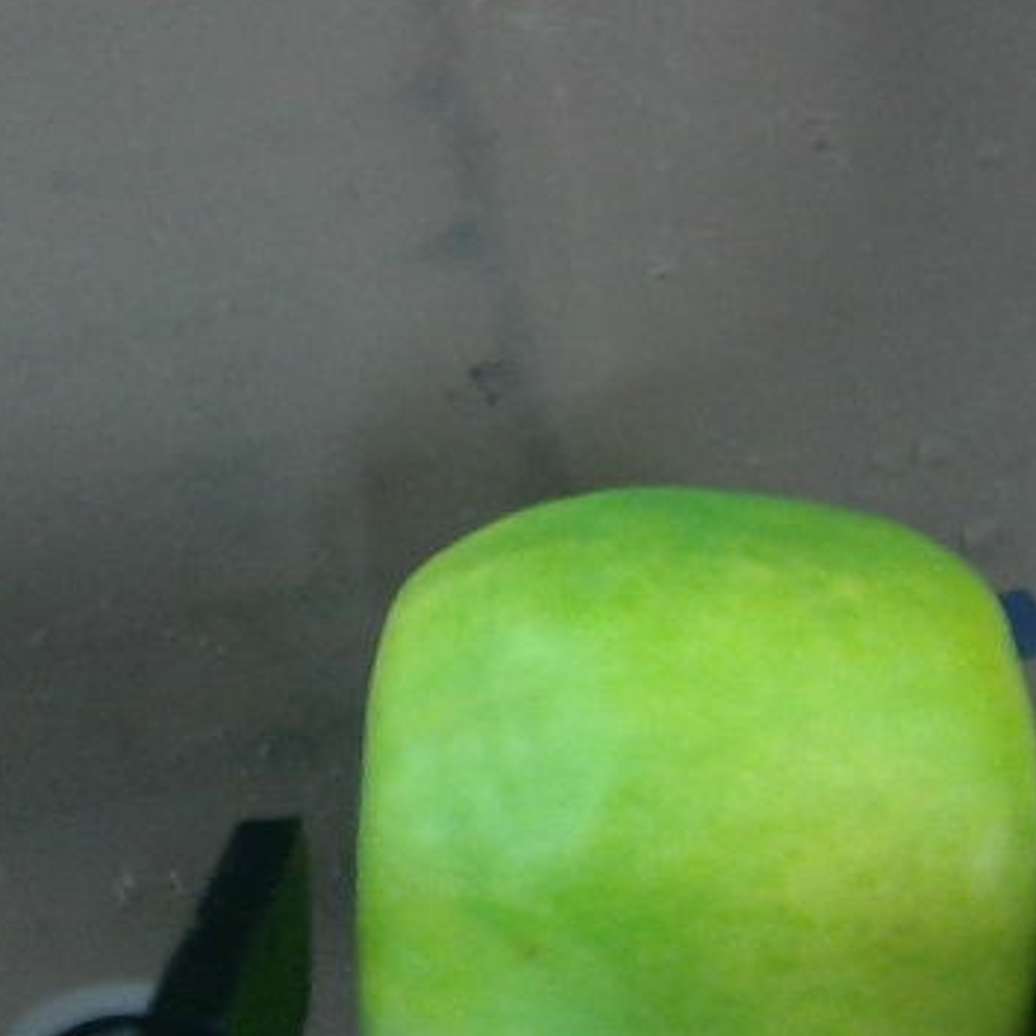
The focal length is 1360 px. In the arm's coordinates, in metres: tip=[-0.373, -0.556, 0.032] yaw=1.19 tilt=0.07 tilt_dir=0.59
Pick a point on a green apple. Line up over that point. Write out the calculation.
Green apple: at (707, 772)
Going straight down, the gripper lands at: (660, 852)
Offset right in the image ~ 0.000 m
Offset up in the image ~ 0.025 m
Image right, in the arm's axes = (cos(yaw), sin(yaw)) = (cos(1.19), sin(1.19)) = (0.372, 0.928)
Image up, in the arm's axes = (-sin(yaw), cos(yaw)) = (-0.928, 0.372)
Move = offset right * image right + offset up * image up = 0.000 * (0.372, 0.928) + 0.025 * (-0.928, 0.372) = (-0.023, 0.009) m
Goal = tip + move = (-0.373, -0.556) + (-0.023, 0.009) = (-0.396, -0.547) m
Length of the move = sqrt((-0.023)**2 + 0.009**2) = 0.025 m
Lined up to begin with (within 0.02 m)? 0.025 >= 0.02, so no
